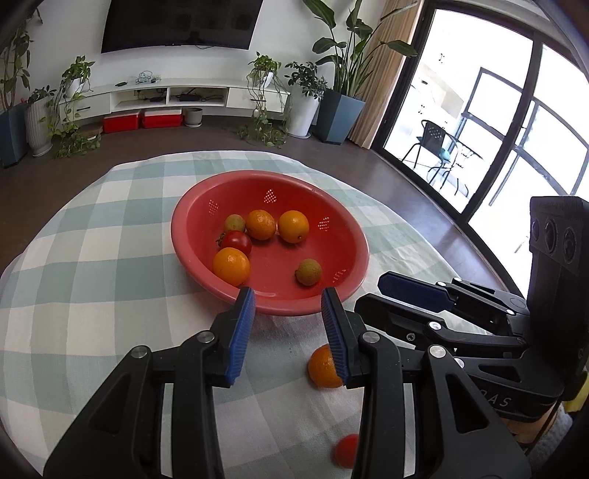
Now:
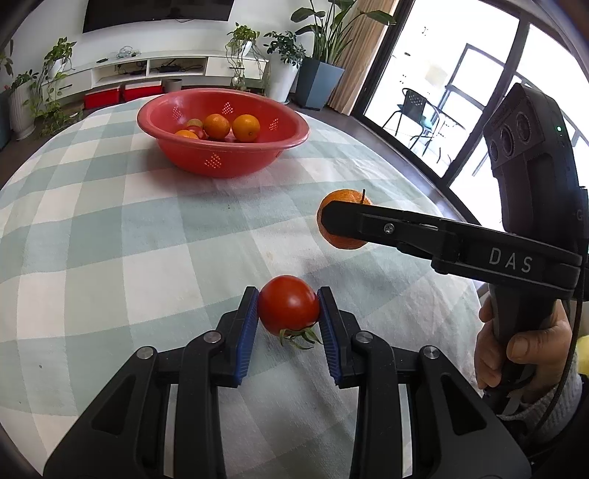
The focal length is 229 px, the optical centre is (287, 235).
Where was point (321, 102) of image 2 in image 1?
[342, 136]
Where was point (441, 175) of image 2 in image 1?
[460, 211]
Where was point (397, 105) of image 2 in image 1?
[416, 138]
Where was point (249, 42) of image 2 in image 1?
[271, 74]
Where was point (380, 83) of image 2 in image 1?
[399, 114]
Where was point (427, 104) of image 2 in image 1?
[446, 135]
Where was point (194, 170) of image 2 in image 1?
hidden
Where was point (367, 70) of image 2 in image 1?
[387, 102]
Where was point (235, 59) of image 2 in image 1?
[257, 91]
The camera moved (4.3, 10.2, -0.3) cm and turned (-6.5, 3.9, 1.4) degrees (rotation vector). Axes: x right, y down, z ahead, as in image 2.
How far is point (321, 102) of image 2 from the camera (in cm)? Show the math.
In image 1: (342, 136)
Lens distortion: too large to triangulate
Depth by eye ~ 207.5 cm
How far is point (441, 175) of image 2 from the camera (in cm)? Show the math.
In image 1: (460, 211)
Lens distortion: too large to triangulate
Depth by eye ~ 177.7 cm
